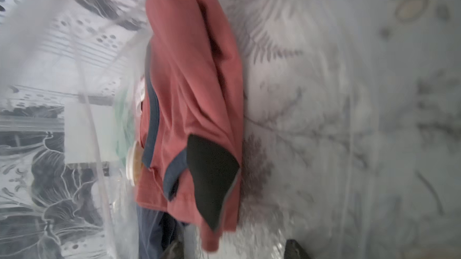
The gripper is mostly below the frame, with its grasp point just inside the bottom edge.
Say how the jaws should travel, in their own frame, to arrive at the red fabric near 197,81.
22 mm left, 75 mm up and 46 mm forward.
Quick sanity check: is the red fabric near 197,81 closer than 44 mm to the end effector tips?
No.
